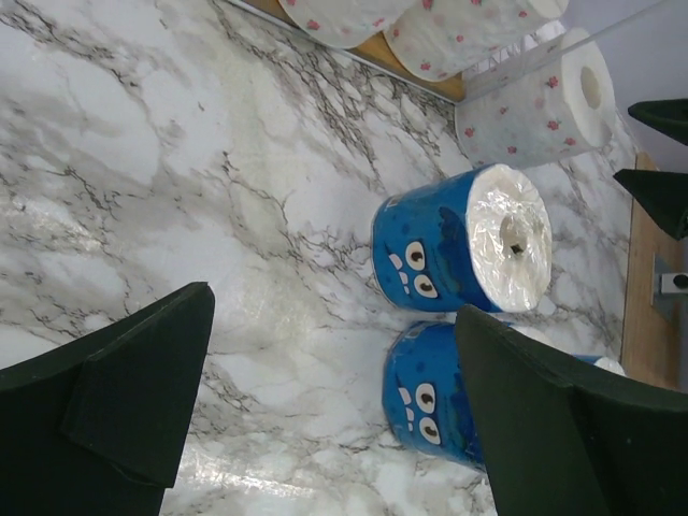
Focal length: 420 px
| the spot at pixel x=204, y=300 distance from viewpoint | 5.7 inches |
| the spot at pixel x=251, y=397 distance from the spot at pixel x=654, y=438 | 10.3 inches |
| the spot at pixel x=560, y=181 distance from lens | 22.7 inches |
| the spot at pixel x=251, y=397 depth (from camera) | 11.1 inches |
